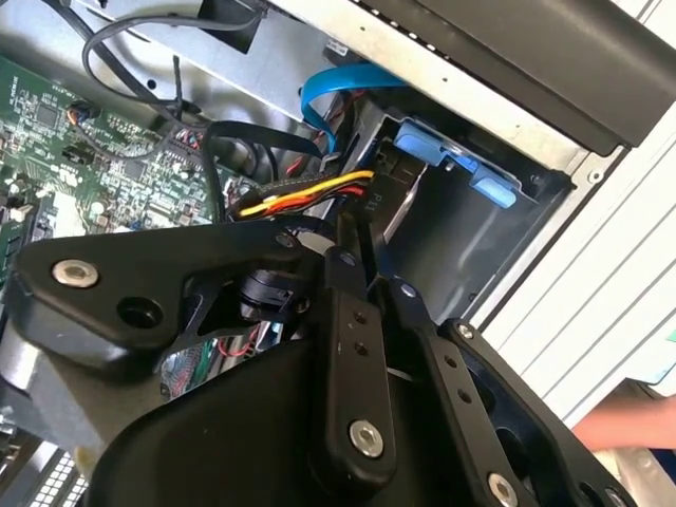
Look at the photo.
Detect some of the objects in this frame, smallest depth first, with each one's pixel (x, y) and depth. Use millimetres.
blue flat cable: [362, 75], 137 mm
blue plastic latch: [411, 138], 138 mm
yellow and red wire: [302, 198], 142 mm
black cable: [67, 14], 231 mm
black cable: [252, 153], 277 mm
green circuit board: [53, 183], 280 mm
black cable: [274, 165], 283 mm

